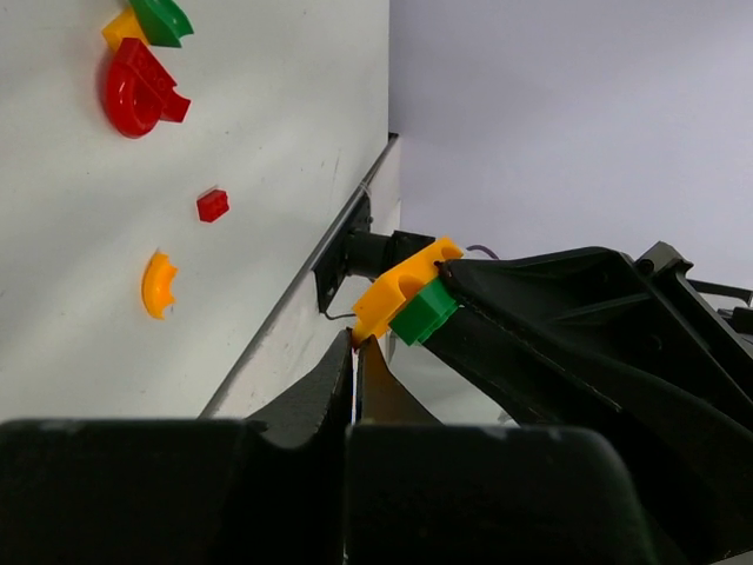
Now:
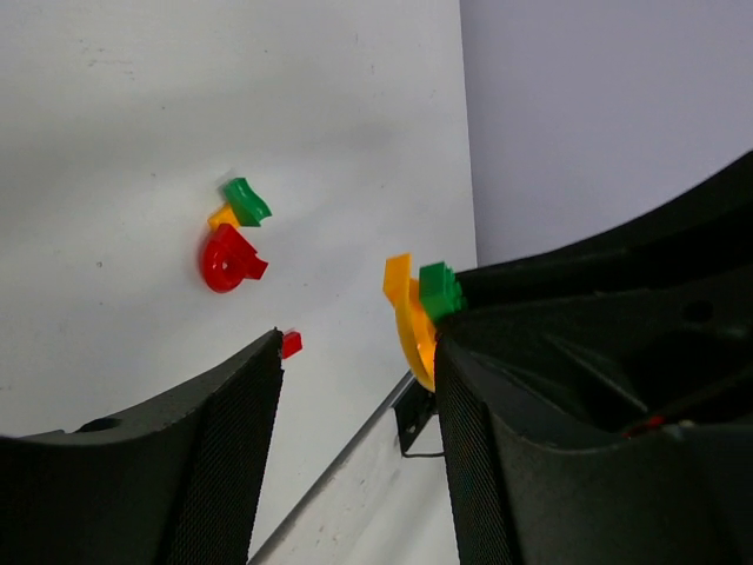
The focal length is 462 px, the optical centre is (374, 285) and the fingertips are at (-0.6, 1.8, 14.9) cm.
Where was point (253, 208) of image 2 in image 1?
[169, 20]
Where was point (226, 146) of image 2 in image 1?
out of view
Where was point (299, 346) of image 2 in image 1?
[225, 207]
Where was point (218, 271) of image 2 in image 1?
[127, 107]
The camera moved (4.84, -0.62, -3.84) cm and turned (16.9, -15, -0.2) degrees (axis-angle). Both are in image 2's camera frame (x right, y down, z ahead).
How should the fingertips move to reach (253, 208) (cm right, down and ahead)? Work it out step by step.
Match in image 1: (169, 20)
Lens distortion: small
With the camera's turn undone = (169, 20) rotated by (-16.9, 15, 0.2) degrees = (316, 190)
Disparity in x = 316 - 253 = 63 px
Pixels from centre = 316 - 374 = -58 px
Depth = (focal length × move right - pixels from centre × move ahead) / disparity = (462 × 4.84 - (-58) × (-3.84)) / 63 = (2236.08 - 222.72) / 63 = 2013.36 / 63 = 32.0 cm
Right of the camera = (x - centre x) × depth / focal length = (253 - 374) × 32.0 / 462 = -8.4 cm
Down from the camera = (y - centre y) × depth / focal length = (208 - 285) × 32.0 / 462 = -5.3 cm
From the fingertips = (right, down, depth) - fingertips = (-8.4, -5.3, 32.0) - (-0.6, 1.8, 14.9) = (-7.8, -7.1, 17.1) cm
Is that point where the fingertips would close? no
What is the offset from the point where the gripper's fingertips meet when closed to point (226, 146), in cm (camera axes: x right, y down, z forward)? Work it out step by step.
Match in image 1: out of view, so can't triangulate
Depth by eye ≈ 32.9 cm
Right of the camera = (x - centre x) × depth / focal length = (226 - 374) × 32.9 / 462 = -10.5 cm
Down from the camera = (y - centre y) × depth / focal length = (146 - 285) × 32.9 / 462 = -9.9 cm
From the fingertips = (right, down, depth) - fingertips = (-10.5, -9.9, 32.9) - (-0.6, 1.8, 14.9) = (-9.9, -11.7, 18.0) cm
Is that point where the fingertips would close? no
